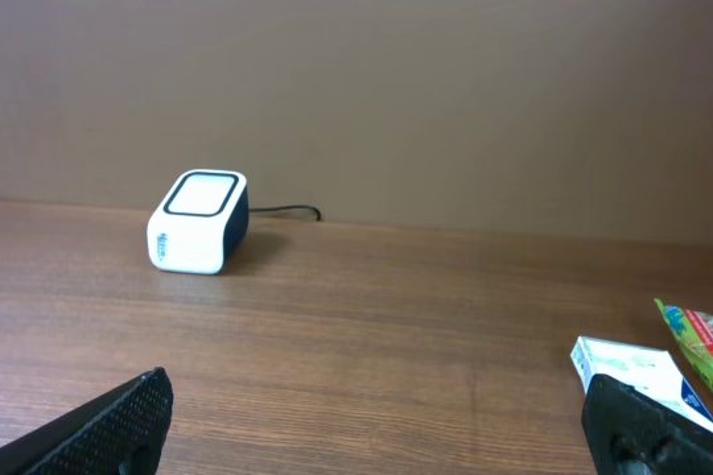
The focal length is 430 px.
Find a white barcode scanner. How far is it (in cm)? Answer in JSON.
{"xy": [198, 223], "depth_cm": 47.7}
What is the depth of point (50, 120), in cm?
61.0
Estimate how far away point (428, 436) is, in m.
0.31
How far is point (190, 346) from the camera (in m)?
0.38
